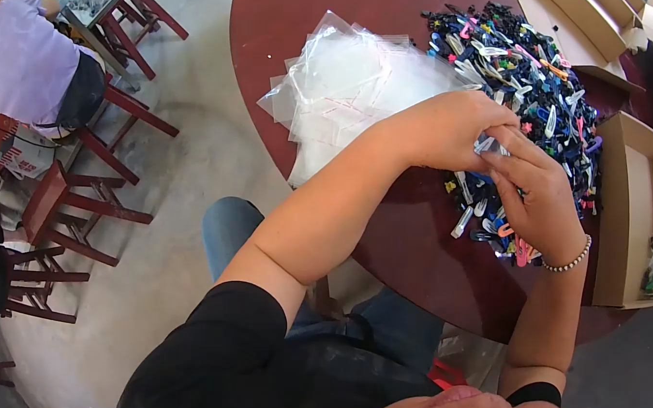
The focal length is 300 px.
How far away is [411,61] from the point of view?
0.387 metres

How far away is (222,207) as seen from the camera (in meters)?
0.613

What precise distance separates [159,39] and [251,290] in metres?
1.906

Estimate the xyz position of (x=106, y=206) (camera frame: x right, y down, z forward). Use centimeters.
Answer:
(-87.4, 3.4, 95.7)

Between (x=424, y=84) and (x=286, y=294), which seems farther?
(x=424, y=84)

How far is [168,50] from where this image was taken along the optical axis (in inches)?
57.61

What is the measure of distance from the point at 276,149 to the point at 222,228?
0.294 metres

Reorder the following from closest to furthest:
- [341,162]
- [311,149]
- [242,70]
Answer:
[341,162], [311,149], [242,70]

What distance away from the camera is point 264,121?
1.281ft

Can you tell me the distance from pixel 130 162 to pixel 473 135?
155.3cm

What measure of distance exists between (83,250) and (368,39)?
142.1cm

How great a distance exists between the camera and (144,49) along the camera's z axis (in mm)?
1439

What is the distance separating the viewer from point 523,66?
33.6cm

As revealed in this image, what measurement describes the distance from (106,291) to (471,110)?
1575mm

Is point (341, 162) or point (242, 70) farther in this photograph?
point (242, 70)

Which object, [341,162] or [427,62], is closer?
[341,162]

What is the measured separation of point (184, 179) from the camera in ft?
4.150

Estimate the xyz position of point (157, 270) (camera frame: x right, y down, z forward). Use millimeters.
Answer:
(-766, 327, 1185)

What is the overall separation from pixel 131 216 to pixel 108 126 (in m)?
0.700

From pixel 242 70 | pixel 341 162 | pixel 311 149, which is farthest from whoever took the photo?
pixel 242 70

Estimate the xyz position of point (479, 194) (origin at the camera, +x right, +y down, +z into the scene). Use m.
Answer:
(0.202, -0.008, 0.357)

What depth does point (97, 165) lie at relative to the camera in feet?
4.073

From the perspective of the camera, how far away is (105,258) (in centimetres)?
113.5
